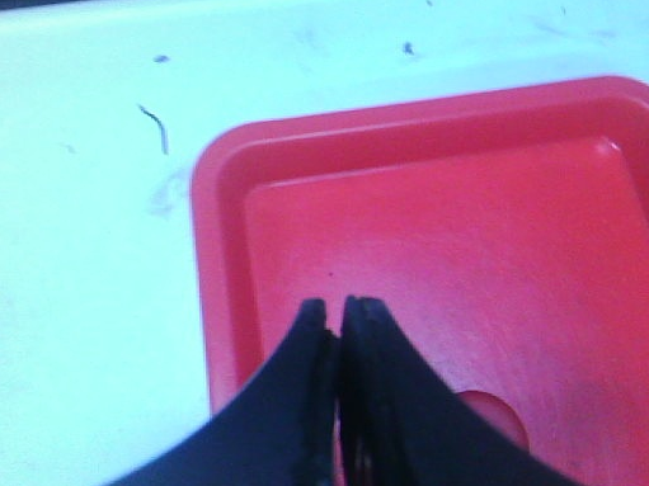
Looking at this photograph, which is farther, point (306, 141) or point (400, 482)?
point (306, 141)

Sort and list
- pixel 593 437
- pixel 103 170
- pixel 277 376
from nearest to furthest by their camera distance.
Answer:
1. pixel 277 376
2. pixel 593 437
3. pixel 103 170

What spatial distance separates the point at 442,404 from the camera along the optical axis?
0.275ft

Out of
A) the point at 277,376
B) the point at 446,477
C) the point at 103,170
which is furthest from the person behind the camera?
the point at 103,170

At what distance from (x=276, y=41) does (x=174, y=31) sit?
0.202 feet

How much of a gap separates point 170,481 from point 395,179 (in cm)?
29.1

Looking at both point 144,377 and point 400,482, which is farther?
point 144,377

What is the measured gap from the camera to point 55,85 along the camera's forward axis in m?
0.364

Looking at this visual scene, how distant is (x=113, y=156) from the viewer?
1.152 feet

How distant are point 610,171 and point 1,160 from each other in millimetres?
339

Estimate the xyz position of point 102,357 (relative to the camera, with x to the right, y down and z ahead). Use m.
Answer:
(-0.110, 0.056, 0.320)

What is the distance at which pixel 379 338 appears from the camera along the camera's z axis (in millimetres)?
104

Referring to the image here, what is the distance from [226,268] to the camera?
0.994 feet

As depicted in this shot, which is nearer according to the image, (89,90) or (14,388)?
(14,388)

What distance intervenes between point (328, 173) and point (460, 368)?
0.124 metres

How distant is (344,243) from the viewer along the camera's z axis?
334mm

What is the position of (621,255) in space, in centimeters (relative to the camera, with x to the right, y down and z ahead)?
(15.9, 0.7, 33.1)

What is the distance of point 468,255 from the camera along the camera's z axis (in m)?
0.332

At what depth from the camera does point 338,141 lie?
32.5cm

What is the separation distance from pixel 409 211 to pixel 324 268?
0.186ft

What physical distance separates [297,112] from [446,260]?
0.396 ft

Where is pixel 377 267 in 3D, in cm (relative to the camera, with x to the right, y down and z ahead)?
(2.8, 1.3, 33.0)

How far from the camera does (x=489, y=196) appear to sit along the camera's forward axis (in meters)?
0.342
